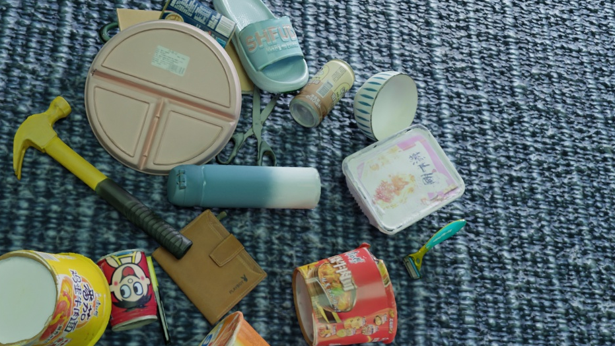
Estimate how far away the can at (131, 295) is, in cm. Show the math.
Edges: (119, 251), (135, 328)
Real size across the line of sight ≈ 10.3 cm
Size in pixels = √((135 − 119)² + (328 − 251)²) = 79 px
Focal length ≈ 610 px
Distance = focal length × real size ÷ size in pixels = 610 × 10.3 ÷ 79 = 79.5 cm
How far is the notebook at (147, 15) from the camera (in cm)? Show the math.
Edges: (116, 11), (250, 80)
Real size across the line of sight ≈ 24.1 cm
Size in pixels = √((250 − 116)² + (80 − 11)²) = 151 px
Distance = focal length × real size ÷ size in pixels = 610 × 24.1 ÷ 151 = 97.4 cm
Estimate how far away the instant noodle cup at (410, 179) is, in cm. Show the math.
Edges: (357, 203), (444, 153)
Real size across the line of sight ≈ 15.9 cm
Size in pixels = √((444 − 357)² + (203 − 153)²) = 100 px
Distance = focal length × real size ÷ size in pixels = 610 × 15.9 ÷ 100 = 97.0 cm
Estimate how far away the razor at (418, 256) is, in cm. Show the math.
Edges: (462, 219), (412, 278)
Real size across the line of sight ≈ 12.1 cm
Size in pixels = √((462 − 412)² + (278 − 219)²) = 77 px
Distance = focal length × real size ÷ size in pixels = 610 × 12.1 ÷ 77 = 95.9 cm
